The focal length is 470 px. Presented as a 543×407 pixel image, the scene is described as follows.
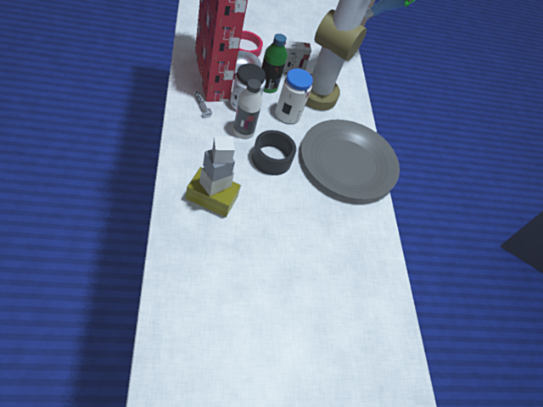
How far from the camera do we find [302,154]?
1087mm

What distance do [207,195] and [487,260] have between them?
5.660 feet

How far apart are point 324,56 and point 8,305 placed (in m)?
1.371

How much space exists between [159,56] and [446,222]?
1.716m

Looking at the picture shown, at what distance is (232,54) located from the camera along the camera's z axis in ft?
3.441

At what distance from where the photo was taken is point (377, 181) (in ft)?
3.633

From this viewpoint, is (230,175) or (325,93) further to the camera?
(325,93)

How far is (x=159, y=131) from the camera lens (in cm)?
223.6

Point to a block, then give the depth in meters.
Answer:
[223, 149], 0.848 meters

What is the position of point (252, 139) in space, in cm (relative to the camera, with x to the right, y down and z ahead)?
(-4.5, -15.1, 111.3)

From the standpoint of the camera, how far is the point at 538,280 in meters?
2.203

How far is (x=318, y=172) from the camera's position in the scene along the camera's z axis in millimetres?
1079

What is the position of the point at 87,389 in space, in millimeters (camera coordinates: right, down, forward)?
(-606, 614, 1553)

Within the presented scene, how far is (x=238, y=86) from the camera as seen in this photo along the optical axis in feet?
3.587

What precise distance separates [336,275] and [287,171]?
0.271 m

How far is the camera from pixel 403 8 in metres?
3.337

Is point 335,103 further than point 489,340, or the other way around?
point 489,340

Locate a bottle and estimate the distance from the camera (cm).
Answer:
[274,63], 113.6 cm

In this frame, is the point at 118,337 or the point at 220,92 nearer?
the point at 220,92
